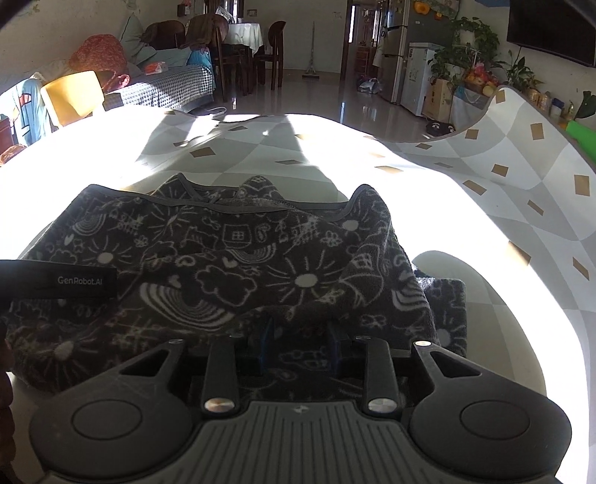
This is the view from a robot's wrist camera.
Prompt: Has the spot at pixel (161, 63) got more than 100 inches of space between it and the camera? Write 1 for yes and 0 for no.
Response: 0

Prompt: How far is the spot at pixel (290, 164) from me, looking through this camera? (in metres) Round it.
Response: Roughly 0.41 metres from the viewpoint.

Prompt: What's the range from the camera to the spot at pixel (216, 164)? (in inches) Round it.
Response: The depth is 16 inches.

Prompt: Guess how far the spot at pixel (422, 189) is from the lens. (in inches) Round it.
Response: The spot at pixel (422, 189) sits about 15 inches away.

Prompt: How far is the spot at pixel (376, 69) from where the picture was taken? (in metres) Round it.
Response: Maybe 2.73 metres.

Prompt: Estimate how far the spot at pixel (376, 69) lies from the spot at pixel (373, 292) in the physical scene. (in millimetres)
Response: ~3570 millimetres

